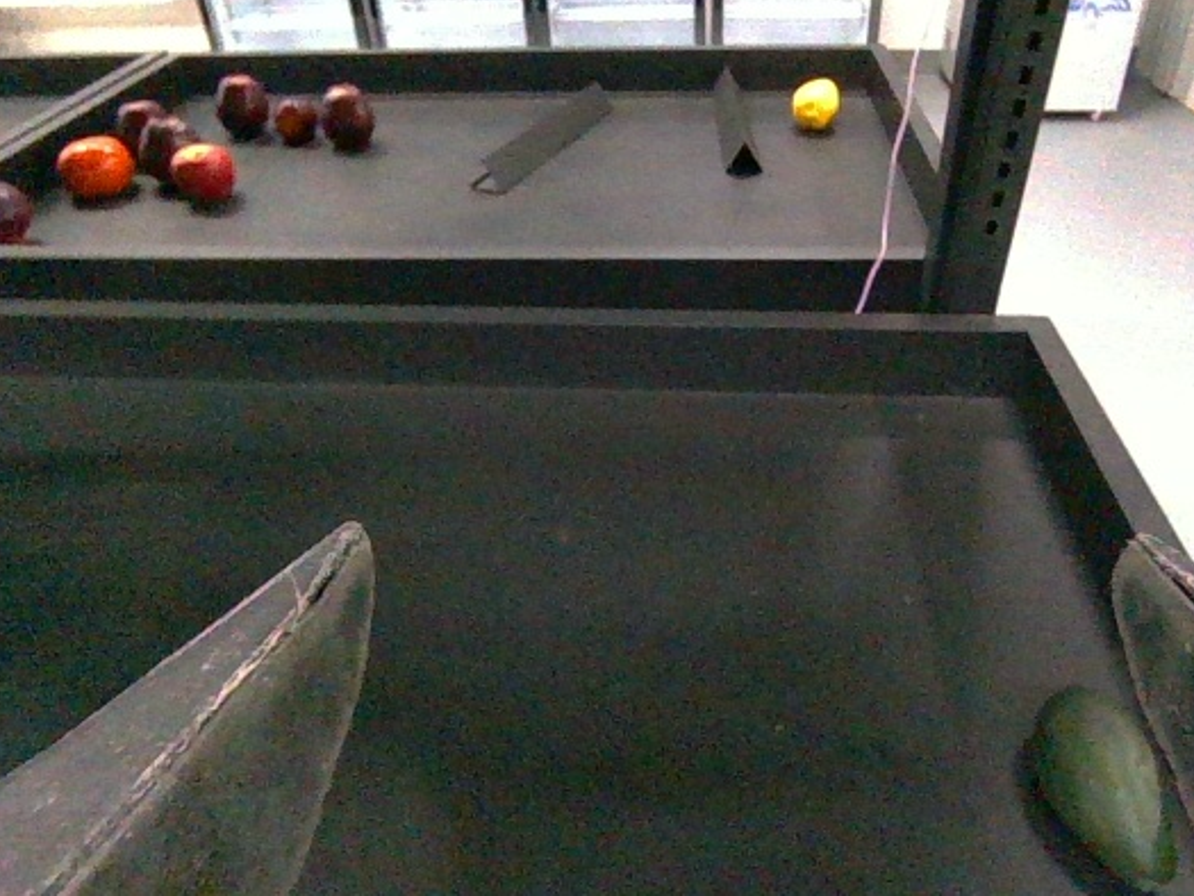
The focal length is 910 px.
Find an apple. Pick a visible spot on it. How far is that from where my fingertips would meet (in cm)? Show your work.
Where the fingertips would meet: pixel (739, 564), depth ≈ 10.0 cm
Apple: pixel (201, 167), depth ≈ 117.3 cm
Ahead = object depth − fingertip depth = 117.3 − 10.0 = 107.3 cm
Right of the fingertips ≈ -61.7 cm
Down from the fingertips ≈ -27.6 cm
Distance = √(ahead² + right² + down²) = √(107.3² + (-61.7)² + (-27.6)²) = 126.8 cm
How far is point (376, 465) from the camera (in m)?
0.737
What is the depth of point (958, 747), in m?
0.518
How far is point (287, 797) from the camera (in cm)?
8.2
